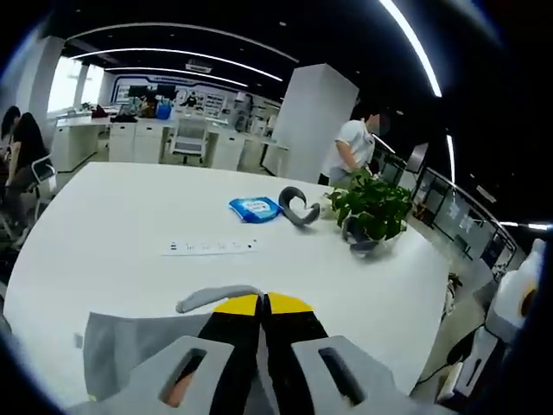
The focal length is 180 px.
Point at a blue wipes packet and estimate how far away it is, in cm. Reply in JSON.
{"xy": [252, 209], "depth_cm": 61.9}
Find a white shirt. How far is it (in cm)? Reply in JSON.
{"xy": [354, 134], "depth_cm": 121.6}
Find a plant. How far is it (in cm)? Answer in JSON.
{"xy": [378, 203], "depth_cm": 61.4}
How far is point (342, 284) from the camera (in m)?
0.46
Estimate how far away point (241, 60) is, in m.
3.50
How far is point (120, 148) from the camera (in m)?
1.74
